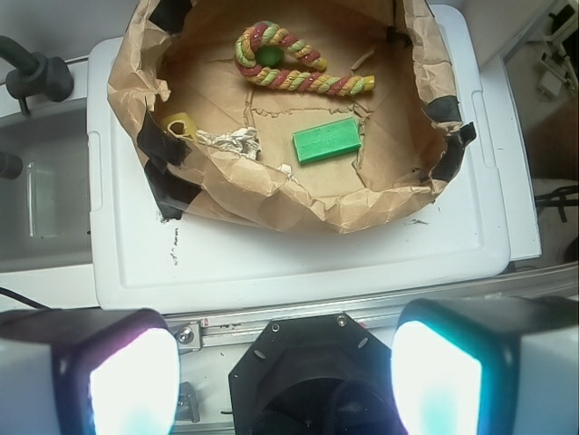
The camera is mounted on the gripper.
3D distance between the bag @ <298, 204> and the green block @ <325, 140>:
13.3 centimeters
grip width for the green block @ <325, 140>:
3.2 centimeters
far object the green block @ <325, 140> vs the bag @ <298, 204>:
The green block
